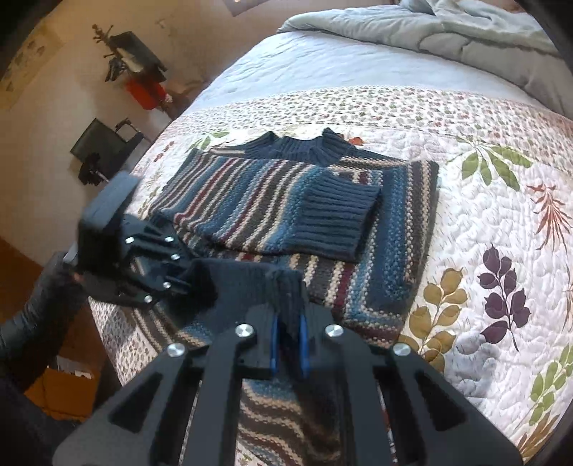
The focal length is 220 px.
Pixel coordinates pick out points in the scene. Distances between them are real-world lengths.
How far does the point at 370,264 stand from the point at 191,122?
2.533 feet

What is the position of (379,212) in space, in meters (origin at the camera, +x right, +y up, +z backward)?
(0.086, 0.022, -0.194)

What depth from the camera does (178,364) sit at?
0.201 ft

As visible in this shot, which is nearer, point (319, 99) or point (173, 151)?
point (319, 99)

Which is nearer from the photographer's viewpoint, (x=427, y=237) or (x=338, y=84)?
(x=427, y=237)

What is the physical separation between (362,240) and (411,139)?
19.2 cm

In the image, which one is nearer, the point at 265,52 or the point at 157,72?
the point at 265,52

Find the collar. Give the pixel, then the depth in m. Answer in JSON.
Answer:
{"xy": [304, 147], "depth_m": 0.326}

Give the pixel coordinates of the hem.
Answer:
(251, 283)

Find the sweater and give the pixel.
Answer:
(287,201)

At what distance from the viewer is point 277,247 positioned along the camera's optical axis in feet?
0.662

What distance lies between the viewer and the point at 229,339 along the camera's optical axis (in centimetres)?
7.6

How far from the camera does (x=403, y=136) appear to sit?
0.860ft

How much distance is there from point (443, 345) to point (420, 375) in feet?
0.405

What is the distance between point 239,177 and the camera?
0.316 meters

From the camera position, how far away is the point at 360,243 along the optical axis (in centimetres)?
17.8

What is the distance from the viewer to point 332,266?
0.584 ft

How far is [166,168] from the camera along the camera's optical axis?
532 mm

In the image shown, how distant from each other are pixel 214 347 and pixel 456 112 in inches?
16.52

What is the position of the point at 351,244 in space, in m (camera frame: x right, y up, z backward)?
(0.053, -0.007, -0.176)
